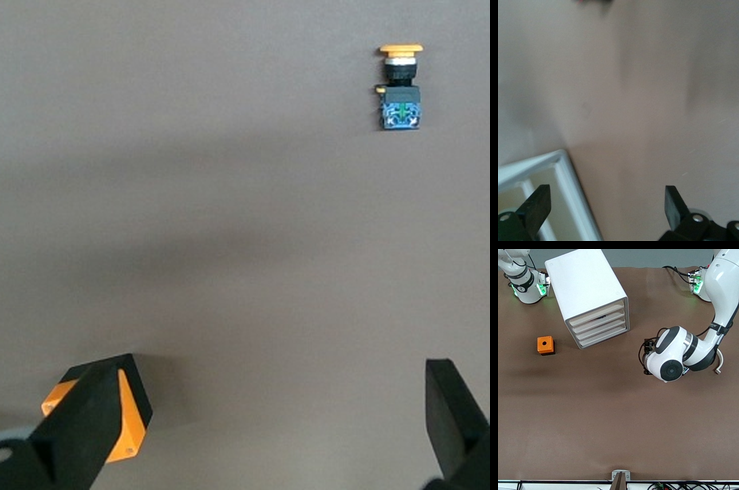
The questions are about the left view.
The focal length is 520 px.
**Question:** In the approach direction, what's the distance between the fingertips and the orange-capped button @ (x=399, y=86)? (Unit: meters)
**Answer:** The forward distance from the fingertips along the gripper's axis to the orange-capped button @ (x=399, y=86) is 0.325 m.

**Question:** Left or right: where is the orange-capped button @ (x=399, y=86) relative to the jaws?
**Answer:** To grasp the orange-capped button @ (x=399, y=86), the jaws have to slide right.

